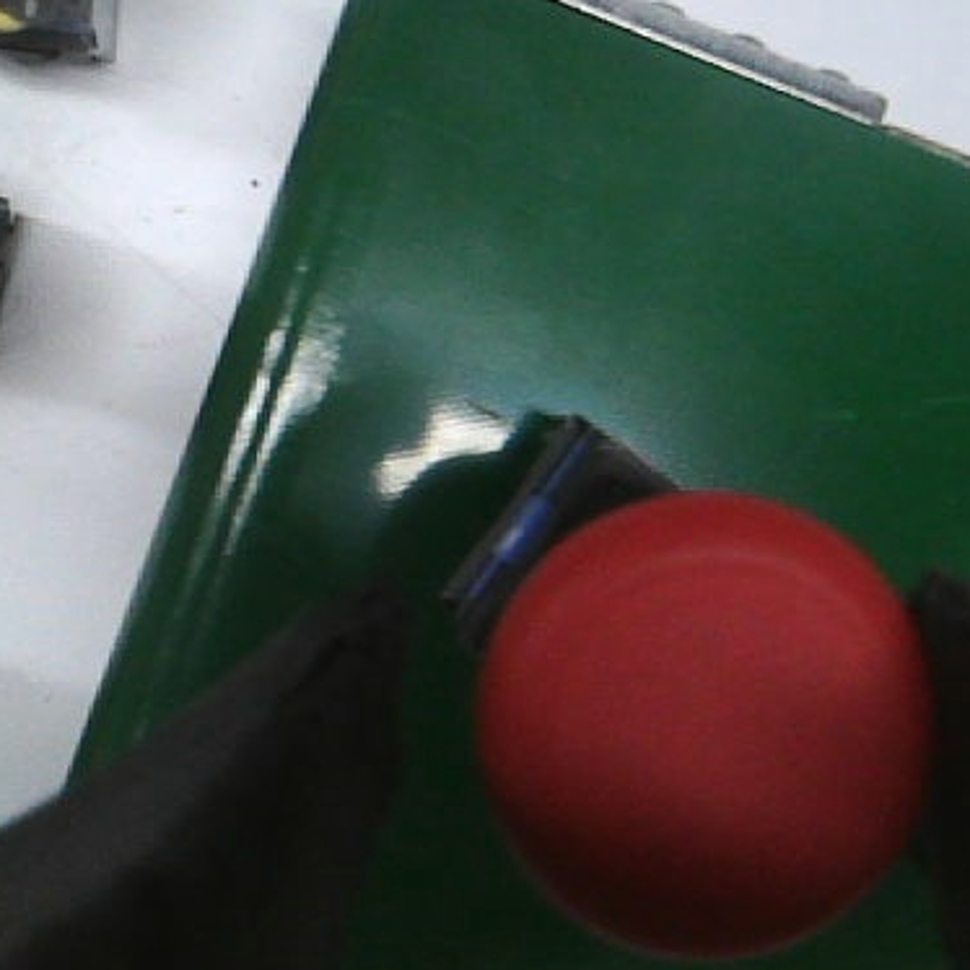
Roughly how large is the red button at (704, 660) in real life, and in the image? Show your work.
Physical span ≈ 4.1 cm
Opposite edges: (704, 494), (704, 955)
Apparent span = 955 - 494 = 461 px
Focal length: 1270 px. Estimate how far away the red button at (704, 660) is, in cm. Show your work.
Depth = focal length * physical span / apparent span = 1270 * 4.1 / 461 = 11.3 cm
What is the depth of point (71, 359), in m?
0.230
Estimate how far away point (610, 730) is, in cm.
11.2
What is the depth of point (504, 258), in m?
0.180
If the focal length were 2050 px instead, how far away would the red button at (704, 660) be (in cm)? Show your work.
Depth = focal length * physical span / apparent span = 2050 * 4.1 / 461 = 18.2 cm
